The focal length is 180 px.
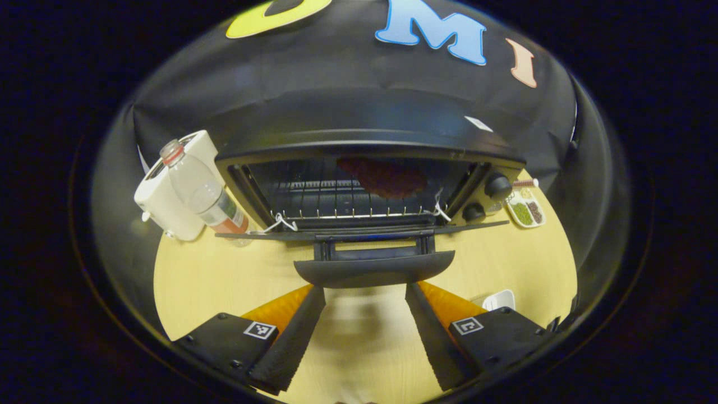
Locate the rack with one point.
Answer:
(343,211)

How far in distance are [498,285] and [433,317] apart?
23.5 centimetres

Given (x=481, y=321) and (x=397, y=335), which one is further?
(x=397, y=335)

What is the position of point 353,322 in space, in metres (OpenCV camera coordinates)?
(-0.008, 0.168, 0.185)

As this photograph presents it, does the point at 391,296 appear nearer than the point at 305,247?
Yes

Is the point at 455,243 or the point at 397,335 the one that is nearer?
the point at 397,335

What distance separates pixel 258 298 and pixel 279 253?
3.50 inches

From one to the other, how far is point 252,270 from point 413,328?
251mm

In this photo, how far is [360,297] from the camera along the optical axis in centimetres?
20.7

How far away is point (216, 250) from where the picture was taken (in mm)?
241

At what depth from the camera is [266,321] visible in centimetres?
7.2

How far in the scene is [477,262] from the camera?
0.773 ft

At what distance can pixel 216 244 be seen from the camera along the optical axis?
0.817 feet

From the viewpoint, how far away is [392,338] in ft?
0.55

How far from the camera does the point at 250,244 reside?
0.25m

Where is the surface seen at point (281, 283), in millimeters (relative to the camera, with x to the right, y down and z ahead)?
(-111, 124, 216)

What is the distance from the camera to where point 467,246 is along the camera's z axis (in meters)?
0.26

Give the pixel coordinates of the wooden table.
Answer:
(213, 274)

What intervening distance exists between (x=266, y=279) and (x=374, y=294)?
0.16 meters
